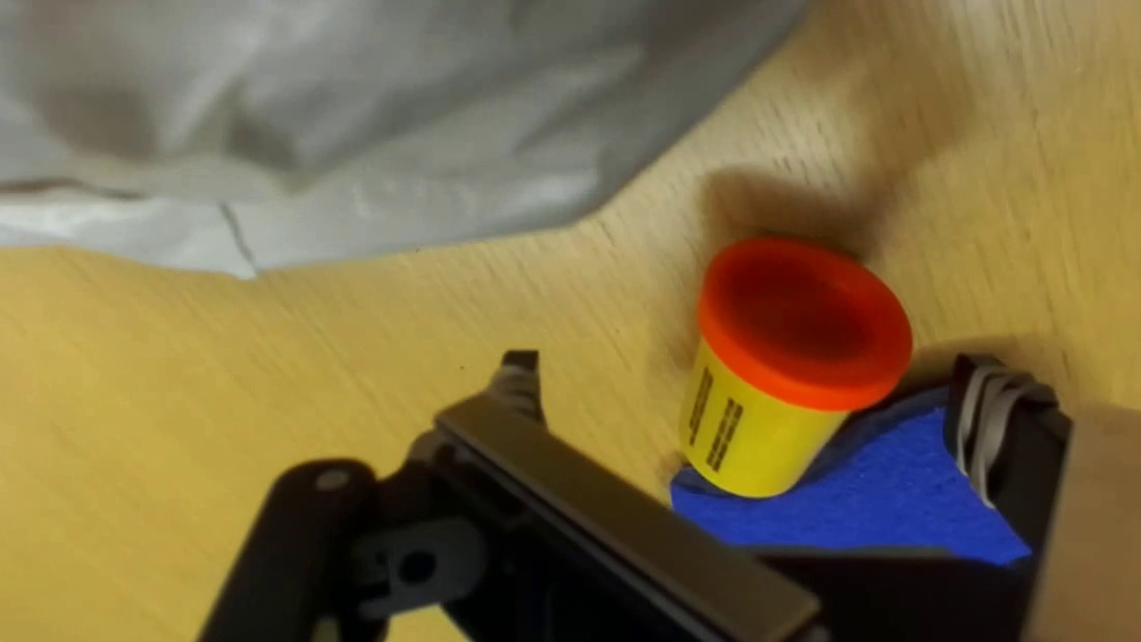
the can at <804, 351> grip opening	4.6 cm
